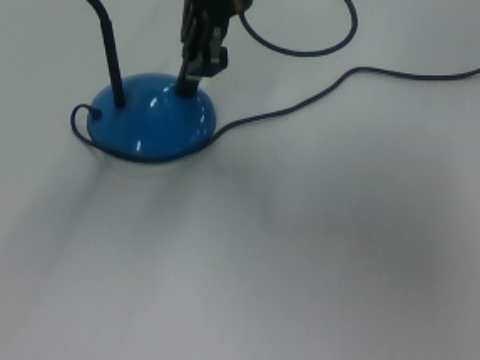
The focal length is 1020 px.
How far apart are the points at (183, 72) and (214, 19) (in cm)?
10.0
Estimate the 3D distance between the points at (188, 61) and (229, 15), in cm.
8.3
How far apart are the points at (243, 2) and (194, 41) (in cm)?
7.3
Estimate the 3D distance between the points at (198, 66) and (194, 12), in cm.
6.3
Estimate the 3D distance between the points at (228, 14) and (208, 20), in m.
0.022
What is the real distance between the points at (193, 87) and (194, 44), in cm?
5.9
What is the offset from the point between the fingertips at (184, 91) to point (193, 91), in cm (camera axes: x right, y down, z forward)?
0.8, -0.1, -1.8
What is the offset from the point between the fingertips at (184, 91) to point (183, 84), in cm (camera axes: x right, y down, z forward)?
-0.3, -0.8, -1.8
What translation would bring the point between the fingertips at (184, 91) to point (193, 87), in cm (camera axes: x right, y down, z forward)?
0.7, -0.4, -2.1
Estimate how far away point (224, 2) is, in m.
0.973
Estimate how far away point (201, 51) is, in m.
1.037
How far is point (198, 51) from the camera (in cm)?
103.6
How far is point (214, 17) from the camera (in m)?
0.984
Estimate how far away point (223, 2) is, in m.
0.973
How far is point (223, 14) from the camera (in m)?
0.981
